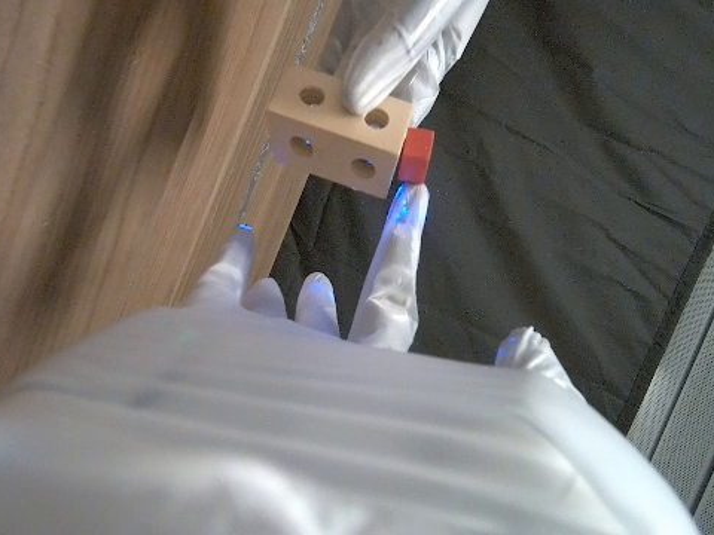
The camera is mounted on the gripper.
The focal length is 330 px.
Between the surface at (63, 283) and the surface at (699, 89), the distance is 1062mm.
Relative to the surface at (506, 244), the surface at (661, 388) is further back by 483mm.
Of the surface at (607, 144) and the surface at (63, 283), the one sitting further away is the surface at (607, 144).
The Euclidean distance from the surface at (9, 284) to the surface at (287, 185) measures 416mm.
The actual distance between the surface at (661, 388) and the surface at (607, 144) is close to 965mm.
